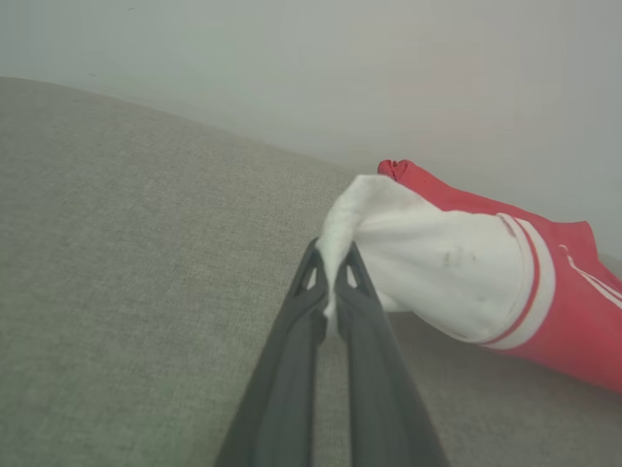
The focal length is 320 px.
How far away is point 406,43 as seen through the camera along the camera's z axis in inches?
16.31

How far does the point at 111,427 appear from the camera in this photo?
0.137 meters

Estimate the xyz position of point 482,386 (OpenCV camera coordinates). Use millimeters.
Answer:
(106, 96, 189)

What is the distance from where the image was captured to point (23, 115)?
0.279 metres

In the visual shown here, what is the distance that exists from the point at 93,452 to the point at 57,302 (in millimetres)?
75

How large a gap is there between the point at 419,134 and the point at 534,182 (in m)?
0.238

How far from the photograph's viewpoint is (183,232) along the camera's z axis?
0.721 ft

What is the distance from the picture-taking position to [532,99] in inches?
17.25

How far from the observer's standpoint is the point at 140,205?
229 mm

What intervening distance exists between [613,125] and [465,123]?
24.5 cm

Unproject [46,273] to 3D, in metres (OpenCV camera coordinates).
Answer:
(-0.138, 0.021, 0.178)

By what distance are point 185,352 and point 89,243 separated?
9.1 centimetres

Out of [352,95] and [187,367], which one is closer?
[187,367]

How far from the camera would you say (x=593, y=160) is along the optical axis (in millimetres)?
486

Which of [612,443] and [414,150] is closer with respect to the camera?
[612,443]

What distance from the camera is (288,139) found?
528mm

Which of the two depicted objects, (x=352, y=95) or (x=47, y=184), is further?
(x=352, y=95)
